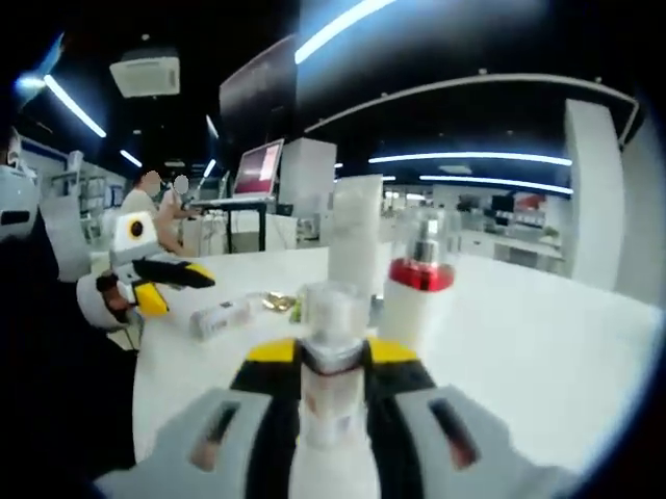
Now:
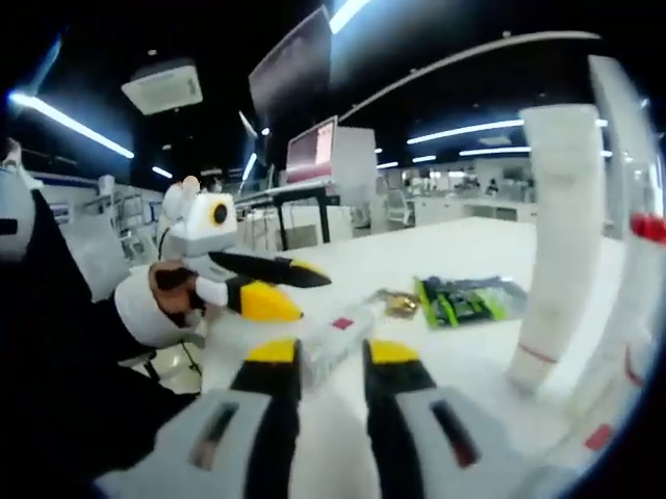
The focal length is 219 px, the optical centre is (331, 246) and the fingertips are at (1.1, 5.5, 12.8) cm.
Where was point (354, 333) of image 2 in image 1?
[230, 311]
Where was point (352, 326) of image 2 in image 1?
[230, 307]
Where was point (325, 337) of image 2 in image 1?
[211, 310]
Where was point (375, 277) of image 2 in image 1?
[274, 282]
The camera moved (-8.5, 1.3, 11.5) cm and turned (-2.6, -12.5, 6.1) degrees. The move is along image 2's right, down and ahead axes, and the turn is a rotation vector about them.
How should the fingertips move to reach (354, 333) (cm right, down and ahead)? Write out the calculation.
In image 1: (230, 311)
Lens distortion: too large to triangulate
Estimated depth ~ 17.0 cm
Right of the camera ~ 1.8 cm
Down from the camera ~ 7.2 cm
Offset = (right, down, depth) - fingertips = (1.8, 7.2, 17.0) - (1.1, 5.5, 12.8) = (0.7, 1.7, 4.2) cm
Between the fingers? no
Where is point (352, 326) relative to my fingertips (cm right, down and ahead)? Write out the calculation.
In image 1: (230, 307)
Lens distortion: too large to triangulate
Estimated depth ~ 17.8 cm
Right of the camera ~ 1.7 cm
Down from the camera ~ 6.9 cm
Offset = (right, down, depth) - fingertips = (1.7, 6.9, 17.8) - (1.1, 5.5, 12.8) = (0.6, 1.4, 5.0) cm
Between the fingers? no
